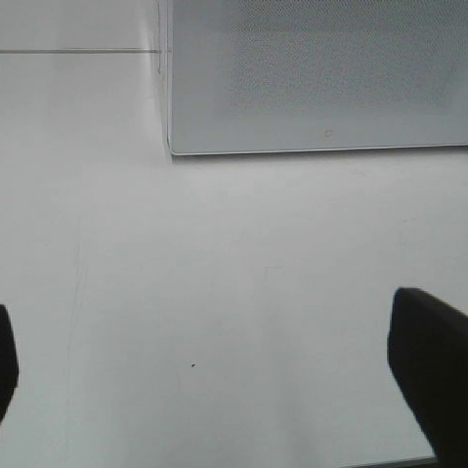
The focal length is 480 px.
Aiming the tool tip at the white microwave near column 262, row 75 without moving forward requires 2.4 in to the right and 1.2 in up.
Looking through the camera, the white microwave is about 18.7 in away.
